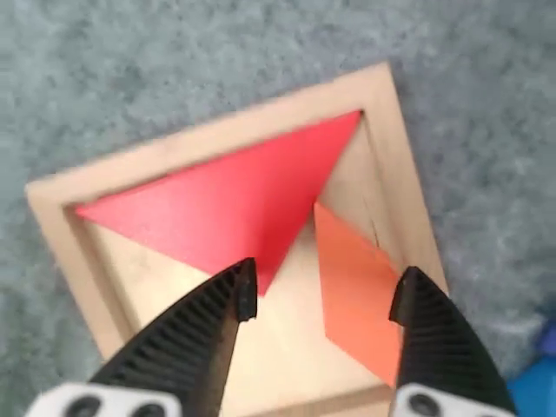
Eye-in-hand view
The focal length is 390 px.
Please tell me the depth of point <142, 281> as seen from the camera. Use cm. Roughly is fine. 15 cm
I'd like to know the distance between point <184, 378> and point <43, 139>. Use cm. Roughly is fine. 10 cm
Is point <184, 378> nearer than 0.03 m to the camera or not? No
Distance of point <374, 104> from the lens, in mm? 120 mm
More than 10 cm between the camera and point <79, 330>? Yes
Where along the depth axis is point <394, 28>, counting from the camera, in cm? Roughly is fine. 12 cm
